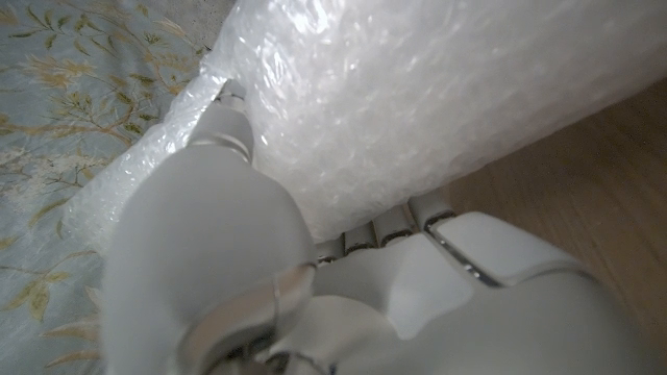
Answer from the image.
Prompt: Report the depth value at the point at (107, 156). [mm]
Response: 401 mm

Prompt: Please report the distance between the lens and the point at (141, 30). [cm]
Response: 65.1 cm

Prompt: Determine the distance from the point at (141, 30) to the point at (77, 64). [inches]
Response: 9.6 in

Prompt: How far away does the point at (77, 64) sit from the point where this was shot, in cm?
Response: 48.1 cm

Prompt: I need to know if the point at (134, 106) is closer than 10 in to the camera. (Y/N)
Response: N

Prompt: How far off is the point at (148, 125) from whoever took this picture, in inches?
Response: 18.9 in

